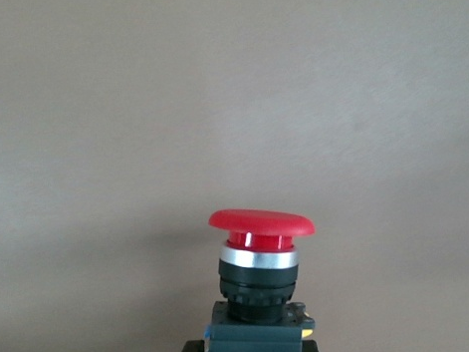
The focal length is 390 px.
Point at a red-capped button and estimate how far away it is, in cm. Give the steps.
Pixel: (257, 230)
Edge pixels: (218, 227), (310, 234)
Apparent span = √((310 - 218)² + (234 - 227)²) = 92 px
Actual span ≈ 3.3 cm
Depth = focal length × actual span / apparent span = 390 × 3.3 / 92 = 14.0 cm
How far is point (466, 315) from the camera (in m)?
0.310
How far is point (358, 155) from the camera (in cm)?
29.1
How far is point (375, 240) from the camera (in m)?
0.299
